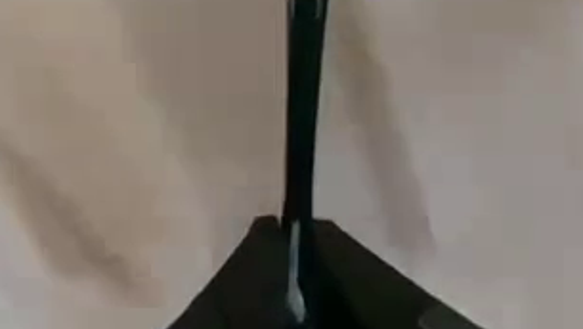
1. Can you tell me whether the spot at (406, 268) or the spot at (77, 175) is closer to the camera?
The spot at (77, 175)
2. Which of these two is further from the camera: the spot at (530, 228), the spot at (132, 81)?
The spot at (530, 228)
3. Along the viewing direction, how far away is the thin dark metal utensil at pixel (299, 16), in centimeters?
Approximately 11.5 centimetres
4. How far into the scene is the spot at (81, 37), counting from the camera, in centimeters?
Approximately 11.1 centimetres
